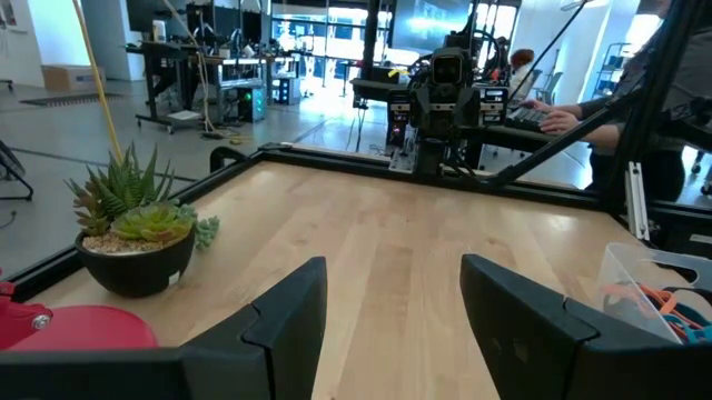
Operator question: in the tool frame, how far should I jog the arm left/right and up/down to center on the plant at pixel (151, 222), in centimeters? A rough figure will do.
left 20; down 7

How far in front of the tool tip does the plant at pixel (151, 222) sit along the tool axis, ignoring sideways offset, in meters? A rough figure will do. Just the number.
0.20

